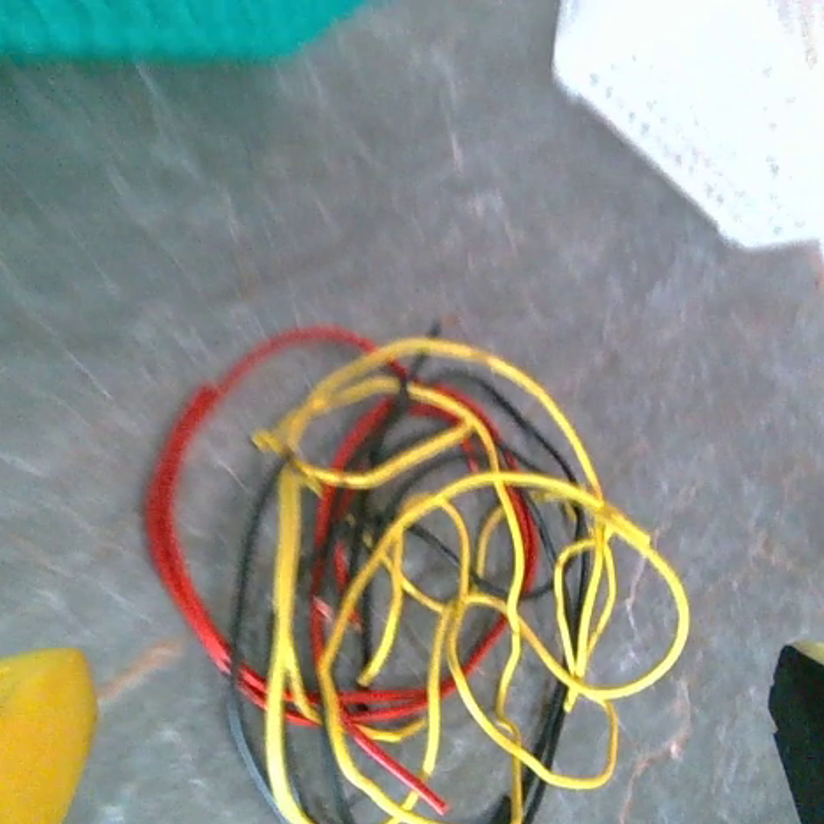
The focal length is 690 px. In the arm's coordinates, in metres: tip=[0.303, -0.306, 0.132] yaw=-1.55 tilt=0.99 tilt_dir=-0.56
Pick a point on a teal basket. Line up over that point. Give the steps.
Teal basket: pixel (27, 36)
Spot straight below the gripper: (145, 669)
Error right in the picture ≈ -0.057 m
Error up in the picture ≈ 0.162 m
Picture right, in the arm's axes = (cos(yaw), sin(yaw)) = (cos(-1.55), sin(-1.55)) = (0.021, -1.000)
Picture up, in the arm's axes = (-sin(yaw), cos(yaw)) = (1.000, 0.021)
Move = error right * picture right + error up * picture up = -0.057 * (0.021, -1.000) + 0.162 * (1.000, 0.021) = (0.161, 0.060) m
Goal = tip + move = (0.303, -0.306) + (0.161, 0.060) = (0.464, -0.246) m
Distance to move = sqrt(0.161^2 + 0.060^2) = 0.172 m
Lined up to begin with (within 0.02 m)? 0.172 >= 0.02, so no
